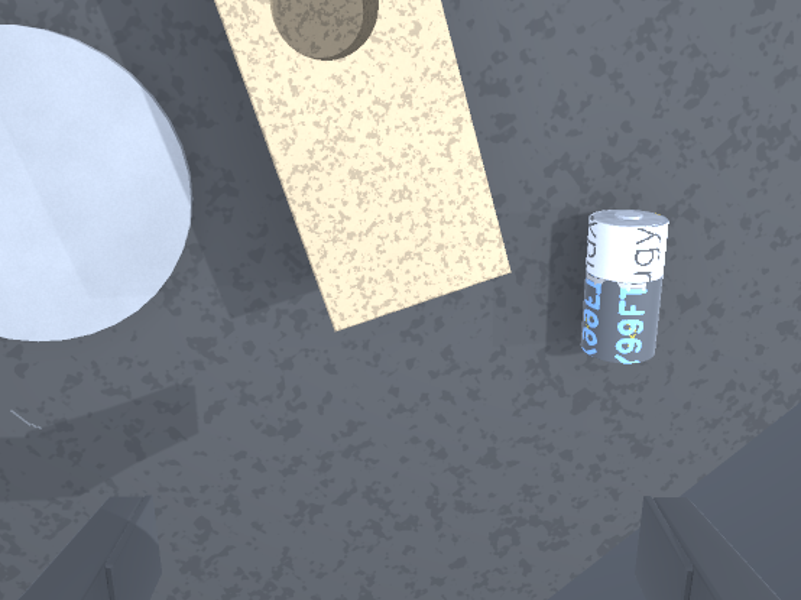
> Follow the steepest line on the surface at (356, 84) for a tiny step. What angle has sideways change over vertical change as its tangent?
90°
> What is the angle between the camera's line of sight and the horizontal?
67°
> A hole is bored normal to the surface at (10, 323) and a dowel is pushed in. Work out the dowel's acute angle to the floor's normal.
0°
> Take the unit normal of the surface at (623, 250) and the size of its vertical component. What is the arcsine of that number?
60°
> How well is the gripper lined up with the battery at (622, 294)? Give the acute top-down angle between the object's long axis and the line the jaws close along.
89°
